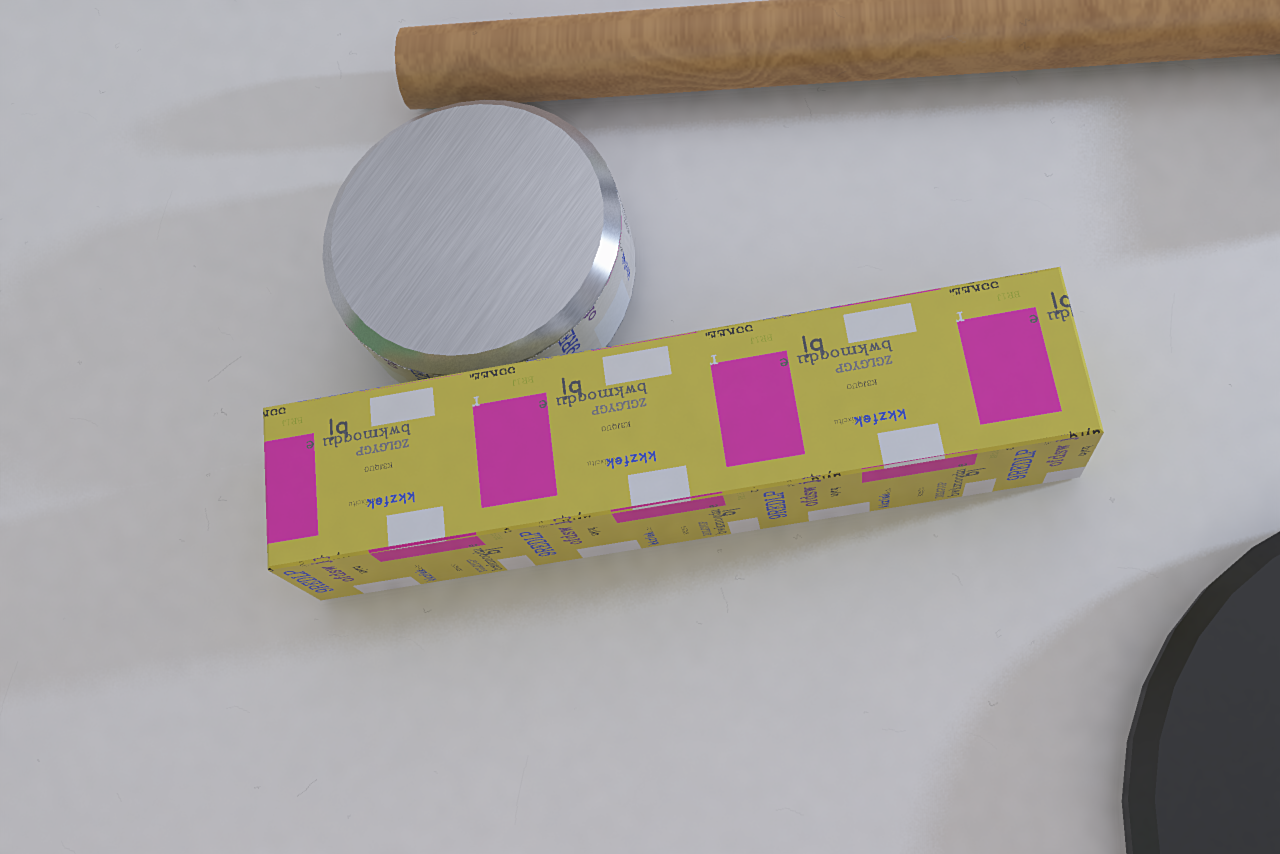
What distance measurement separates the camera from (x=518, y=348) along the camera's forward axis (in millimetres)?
356

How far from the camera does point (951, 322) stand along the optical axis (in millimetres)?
335

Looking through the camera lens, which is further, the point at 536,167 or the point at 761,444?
the point at 536,167

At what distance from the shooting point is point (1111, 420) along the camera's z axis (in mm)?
360

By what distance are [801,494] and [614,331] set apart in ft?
0.26

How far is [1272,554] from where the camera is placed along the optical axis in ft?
1.07

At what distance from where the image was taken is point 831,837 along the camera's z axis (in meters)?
0.34

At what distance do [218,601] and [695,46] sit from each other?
210mm

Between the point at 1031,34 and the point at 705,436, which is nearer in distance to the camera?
the point at 705,436

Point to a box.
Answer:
(681, 438)

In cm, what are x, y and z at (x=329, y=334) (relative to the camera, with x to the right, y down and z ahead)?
(-9.3, -2.8, 40.4)

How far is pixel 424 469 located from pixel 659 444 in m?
0.06

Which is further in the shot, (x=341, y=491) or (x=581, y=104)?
(x=581, y=104)

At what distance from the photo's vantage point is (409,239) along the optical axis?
14.56 inches

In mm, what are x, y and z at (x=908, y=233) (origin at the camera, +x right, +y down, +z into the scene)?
(77, -56, 387)

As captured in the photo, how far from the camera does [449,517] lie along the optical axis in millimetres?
338

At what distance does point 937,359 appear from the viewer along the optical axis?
1.092 ft

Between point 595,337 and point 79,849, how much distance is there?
0.20m
